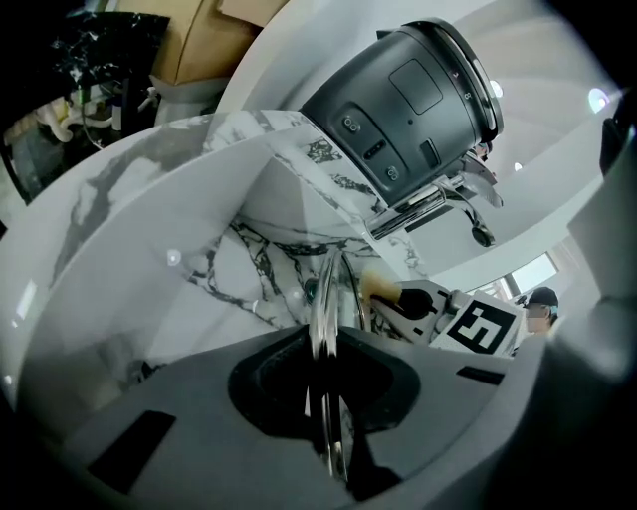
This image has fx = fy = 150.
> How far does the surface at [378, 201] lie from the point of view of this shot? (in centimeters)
about 25.5 cm
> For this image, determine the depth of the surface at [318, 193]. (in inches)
about 7.3 in
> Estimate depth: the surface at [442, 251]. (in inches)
about 17.2 in
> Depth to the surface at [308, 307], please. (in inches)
about 10.2 in
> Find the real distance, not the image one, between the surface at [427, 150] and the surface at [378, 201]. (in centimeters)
about 43.1 cm
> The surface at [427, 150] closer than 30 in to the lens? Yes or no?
yes
